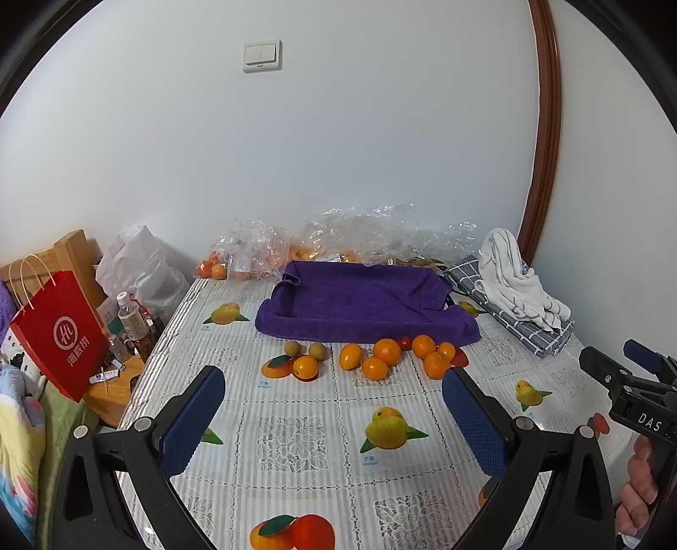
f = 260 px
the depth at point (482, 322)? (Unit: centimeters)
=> About 46.9 centimeters
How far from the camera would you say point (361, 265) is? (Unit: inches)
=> About 22.3 inches
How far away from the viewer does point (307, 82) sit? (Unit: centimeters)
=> About 44.3 centimeters
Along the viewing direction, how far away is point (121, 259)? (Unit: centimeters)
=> About 43.8 centimeters
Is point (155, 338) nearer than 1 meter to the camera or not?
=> Yes
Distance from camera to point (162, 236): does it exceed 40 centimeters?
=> Yes
